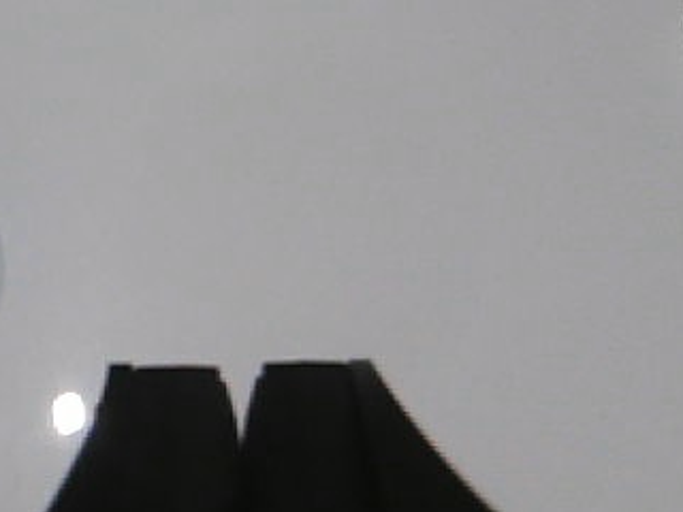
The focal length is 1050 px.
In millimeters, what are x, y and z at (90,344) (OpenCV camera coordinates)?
(-124, 44, 519)

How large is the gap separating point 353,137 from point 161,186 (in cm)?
11.5

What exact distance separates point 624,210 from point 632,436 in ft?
0.437

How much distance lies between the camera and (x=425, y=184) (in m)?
0.587

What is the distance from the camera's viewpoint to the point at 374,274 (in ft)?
1.798

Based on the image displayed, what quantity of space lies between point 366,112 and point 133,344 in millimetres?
204

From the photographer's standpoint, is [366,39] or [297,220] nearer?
[297,220]

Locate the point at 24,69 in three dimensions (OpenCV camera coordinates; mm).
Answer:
(-201, -118, 646)

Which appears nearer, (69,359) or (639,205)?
(69,359)

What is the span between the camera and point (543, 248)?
561mm

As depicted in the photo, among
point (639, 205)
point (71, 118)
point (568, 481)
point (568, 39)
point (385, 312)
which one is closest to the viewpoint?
point (568, 481)

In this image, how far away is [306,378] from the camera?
11.2 centimetres

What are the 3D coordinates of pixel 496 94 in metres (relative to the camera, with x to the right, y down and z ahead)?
(0.092, -0.096, 0.633)

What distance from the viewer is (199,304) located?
21.08 inches

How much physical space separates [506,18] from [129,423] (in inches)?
24.18

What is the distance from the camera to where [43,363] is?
20.13 inches

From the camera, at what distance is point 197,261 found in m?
0.552

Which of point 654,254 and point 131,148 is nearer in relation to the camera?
point 654,254

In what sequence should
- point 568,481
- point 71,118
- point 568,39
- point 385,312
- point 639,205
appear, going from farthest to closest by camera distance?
point 568,39, point 71,118, point 639,205, point 385,312, point 568,481

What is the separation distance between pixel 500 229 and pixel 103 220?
0.214m

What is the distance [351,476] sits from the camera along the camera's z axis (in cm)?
9.7

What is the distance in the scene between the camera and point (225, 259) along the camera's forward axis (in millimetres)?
553

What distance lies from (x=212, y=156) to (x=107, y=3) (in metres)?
0.166
